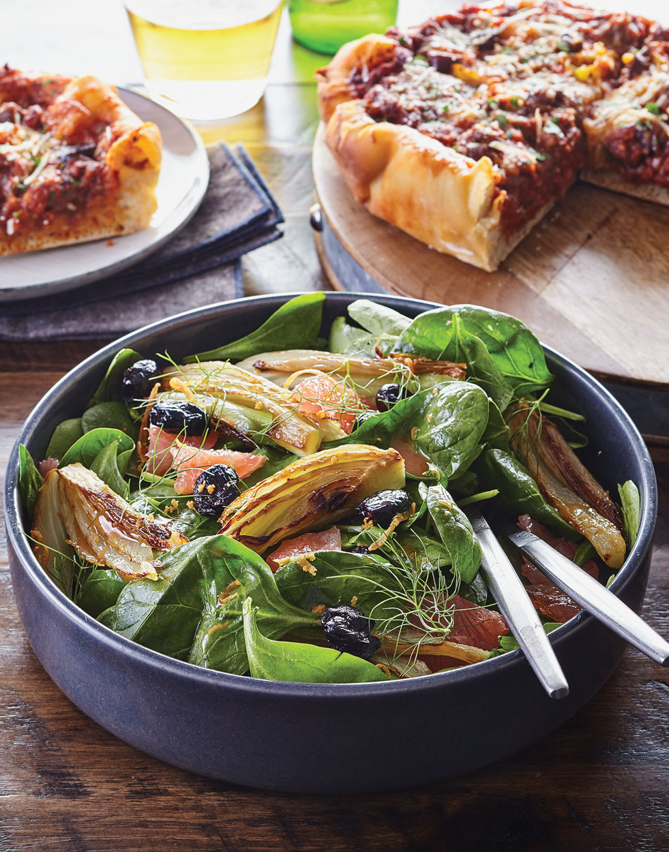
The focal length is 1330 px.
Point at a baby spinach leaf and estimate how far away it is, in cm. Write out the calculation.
Location: (494, 339)
Edge pixels: (414, 320), (550, 375)
Size in pixels = √((550 - 414)² + (375 - 320)²) = 147 px
Actual size ≈ 6.4 cm
Distance = focal length · actual size / size in pixels = 1330 · 6.4 / 147 = 57.9 cm
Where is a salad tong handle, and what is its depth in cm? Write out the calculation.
Location: (518, 609)
Edge pixels: (468, 508), (560, 697)
Size in pixels = √((560 - 468)² + (697 - 508)²) = 210 px
Actual size ≈ 7.4 cm
Distance = focal length · actual size / size in pixels = 1330 · 7.4 / 210 = 46.9 cm
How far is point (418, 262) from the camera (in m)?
0.803
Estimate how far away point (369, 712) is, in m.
0.442
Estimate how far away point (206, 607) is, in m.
0.486
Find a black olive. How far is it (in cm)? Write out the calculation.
Location: (349, 631)
Edge pixels: (326, 610), (375, 653)
Size in pixels = √((375 - 326)² + (653 - 610)²) = 65 px
Actual size ≈ 2.3 cm
Distance = focal length · actual size / size in pixels = 1330 · 2.3 / 65 = 47.1 cm
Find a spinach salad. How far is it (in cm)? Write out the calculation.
Location: (322, 493)
Edge pixels: (33, 519), (633, 484)
Size in pixels = √((633 - 33)² + (519 - 484)²) = 601 px
Actual size ≈ 23.8 cm
Distance = focal length · actual size / size in pixels = 1330 · 23.8 / 601 = 52.7 cm
